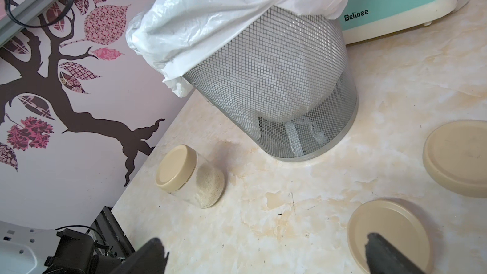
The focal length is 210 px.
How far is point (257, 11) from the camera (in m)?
0.178
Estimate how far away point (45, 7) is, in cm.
52.9
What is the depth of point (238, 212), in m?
0.386
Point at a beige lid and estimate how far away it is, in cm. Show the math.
Location: (472, 154)
Edge pixels: (472, 196), (476, 120)
Apparent size = √((476 − 472)² + (196 − 120)²) = 76 px
Actual size ≈ 8.4 cm
Distance from the camera = focal length × actual size ÷ apparent size = 210 × 8.4 ÷ 76 = 23.2 cm
